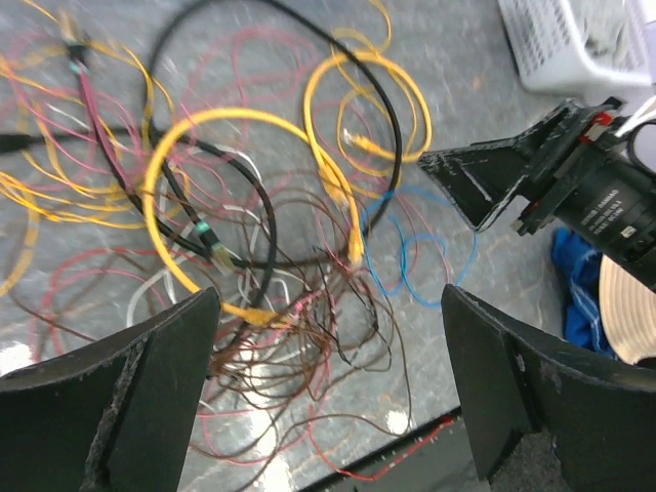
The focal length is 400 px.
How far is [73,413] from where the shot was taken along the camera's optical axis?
0.067 m

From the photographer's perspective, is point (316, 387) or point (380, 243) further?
point (380, 243)

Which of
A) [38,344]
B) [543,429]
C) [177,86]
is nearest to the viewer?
[543,429]

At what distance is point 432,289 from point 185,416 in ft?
1.131

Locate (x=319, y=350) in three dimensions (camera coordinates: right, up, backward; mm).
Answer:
(-13, -89, -348)

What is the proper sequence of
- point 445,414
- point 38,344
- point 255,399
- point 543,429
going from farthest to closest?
point 445,414
point 255,399
point 38,344
point 543,429

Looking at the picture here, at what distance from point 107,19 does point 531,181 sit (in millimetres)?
348

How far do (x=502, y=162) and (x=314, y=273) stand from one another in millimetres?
179

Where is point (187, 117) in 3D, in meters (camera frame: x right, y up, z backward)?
(-0.124, 0.110, -0.338)

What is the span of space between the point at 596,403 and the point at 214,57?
0.388 meters

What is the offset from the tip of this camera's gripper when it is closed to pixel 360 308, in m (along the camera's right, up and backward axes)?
(0.027, -0.039, -0.230)

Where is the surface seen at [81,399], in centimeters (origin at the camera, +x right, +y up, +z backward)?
(-4.4, -2.6, -6.9)

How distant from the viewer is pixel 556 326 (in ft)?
1.688

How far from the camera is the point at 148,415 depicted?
9.4 cm

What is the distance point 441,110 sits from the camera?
1.612 feet

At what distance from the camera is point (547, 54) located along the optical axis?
1.727 feet

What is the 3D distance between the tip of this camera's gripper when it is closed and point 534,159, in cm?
17.5

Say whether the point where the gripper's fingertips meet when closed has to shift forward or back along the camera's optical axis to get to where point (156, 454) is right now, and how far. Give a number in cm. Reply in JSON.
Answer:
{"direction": "back", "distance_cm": 5.2}

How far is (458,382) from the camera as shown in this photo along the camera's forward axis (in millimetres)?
129

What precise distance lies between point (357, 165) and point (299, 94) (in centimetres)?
9.0

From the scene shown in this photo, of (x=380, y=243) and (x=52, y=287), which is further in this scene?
(x=380, y=243)

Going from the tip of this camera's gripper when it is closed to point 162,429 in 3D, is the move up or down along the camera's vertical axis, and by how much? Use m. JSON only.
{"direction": "down", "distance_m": 0.028}

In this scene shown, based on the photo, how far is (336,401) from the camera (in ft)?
1.153

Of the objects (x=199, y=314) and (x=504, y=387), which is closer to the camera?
(x=504, y=387)

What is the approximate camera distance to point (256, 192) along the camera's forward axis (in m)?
0.352

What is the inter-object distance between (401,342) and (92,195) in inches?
11.63

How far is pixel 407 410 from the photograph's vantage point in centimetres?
38.4
